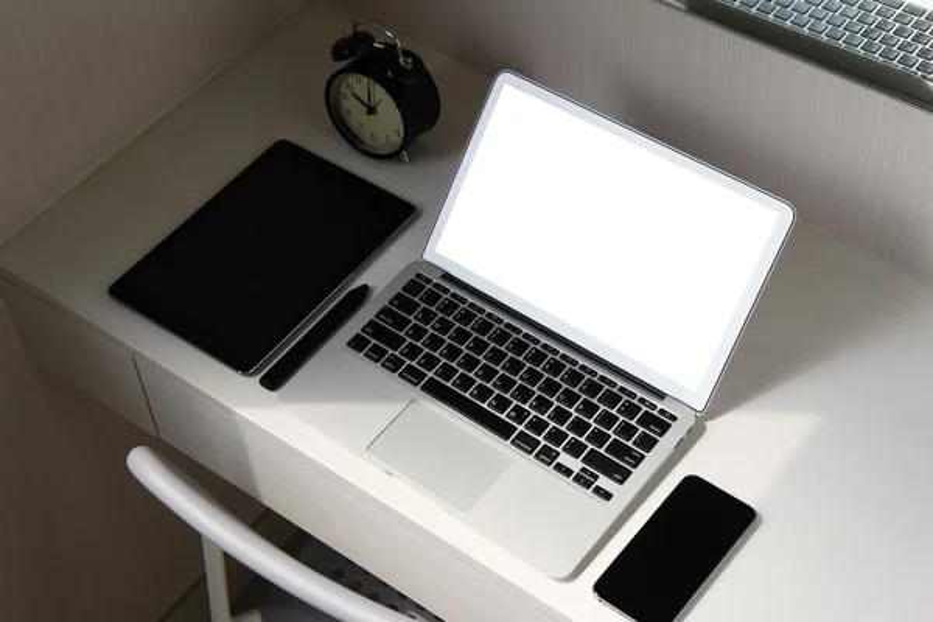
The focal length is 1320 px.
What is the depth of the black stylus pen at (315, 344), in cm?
112.7
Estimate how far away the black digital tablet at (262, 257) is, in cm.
118.9
